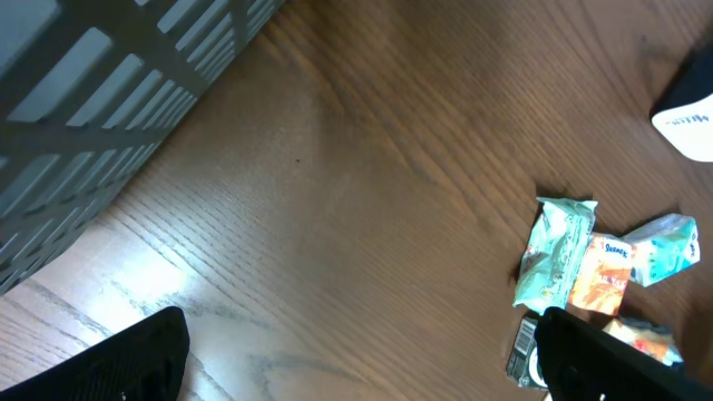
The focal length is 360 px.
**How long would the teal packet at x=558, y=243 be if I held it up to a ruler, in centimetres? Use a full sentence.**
The span of the teal packet at x=558, y=243 along its longest direction is 10.9 cm.

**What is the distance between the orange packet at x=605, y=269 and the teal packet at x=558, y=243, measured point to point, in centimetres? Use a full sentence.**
A straight line from the orange packet at x=605, y=269 to the teal packet at x=558, y=243 would be 6.4 cm long.

